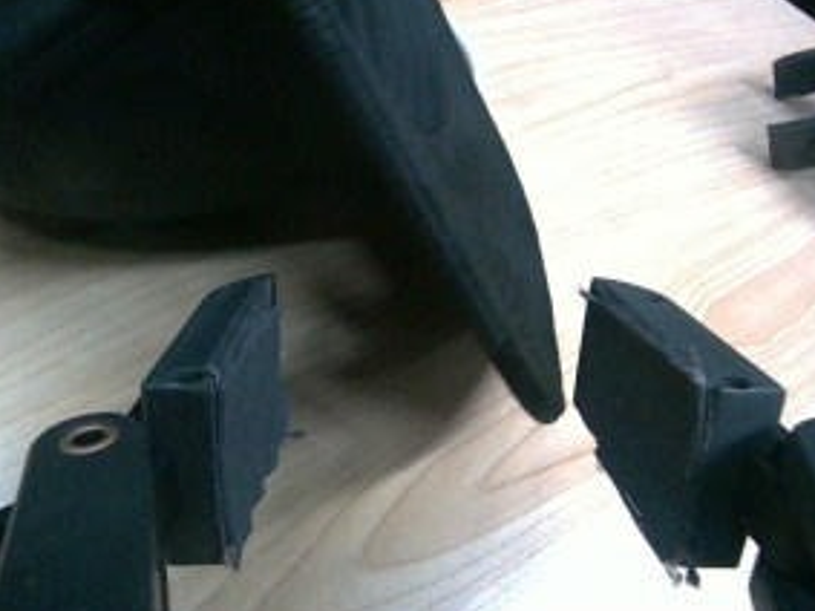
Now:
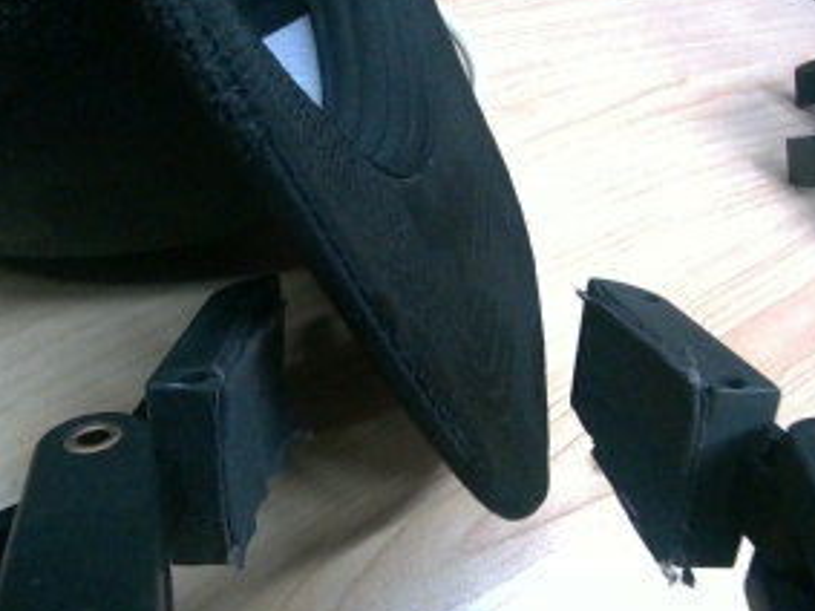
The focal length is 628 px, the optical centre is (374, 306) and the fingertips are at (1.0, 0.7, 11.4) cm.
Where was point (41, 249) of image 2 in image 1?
[101, 208]
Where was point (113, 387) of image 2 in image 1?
[155, 344]
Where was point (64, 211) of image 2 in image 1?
[132, 163]
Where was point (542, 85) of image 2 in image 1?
[537, 79]
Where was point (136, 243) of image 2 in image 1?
[185, 203]
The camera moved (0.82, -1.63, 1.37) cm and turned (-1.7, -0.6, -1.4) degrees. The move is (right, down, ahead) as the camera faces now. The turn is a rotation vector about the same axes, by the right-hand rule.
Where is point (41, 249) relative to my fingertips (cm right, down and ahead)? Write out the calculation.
Match in image 1: (101, 208)
Lens distortion: small
Without the rotation = (101, 208) rotated by (1.7, 0.6, 1.4) degrees = (110, 183)
Parallax in x = 110 - 41 = 69 px
Pixels from centre = 110 - 374 = -264 px
Depth = (focal length * move right - pixels from centre * move ahead) / parallax = (628 * 0.82 - (-264) * 1.37) / 69 = (514.96 - (-361.68)) / 69 = 876.64 / 69 = 12.7 cm
Right of the camera = (x - centre x) * depth / focal length = (41 - 374) * 12.7 / 628 = -6.7 cm
Down from the camera = (y - centre y) * depth / focal length = (249 - 306) * 12.7 / 628 = -1.2 cm
Offset = (right, down, depth) - fingertips = (-6.7, -1.2, 12.7) - (1.0, 0.7, 11.4) = (-7.7, -1.9, 1.3) cm
Between the fingers? no
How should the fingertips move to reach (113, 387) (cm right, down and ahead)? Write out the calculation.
Match in image 1: (155, 344)
Lens distortion: small
Without the rotation = (155, 344) rotated by (1.7, 0.6, 1.4) degrees = (162, 320)
Parallax in y = 320 - 387 = -67 px
Pixels from centre = 320 - 306 = 14 px
Depth = (focal length * move down - pixels from centre * move ahead) / parallax = (628 * (-1.63) - 14 * 1.37) / (-67) = (-1023.64 - 19.18) / (-67) = -1042.82 / (-67) = 15.6 cm
Right of the camera = (x - centre x) * depth / focal length = (113 - 374) * 15.6 / 628 = -6.5 cm
Down from the camera = (y - centre y) * depth / focal length = (387 - 306) * 15.6 / 628 = 2.0 cm
Offset = (right, down, depth) - fingertips = (-6.5, 2.0, 15.6) - (1.0, 0.7, 11.4) = (-7.5, 1.3, 4.2) cm
Between the fingers? no
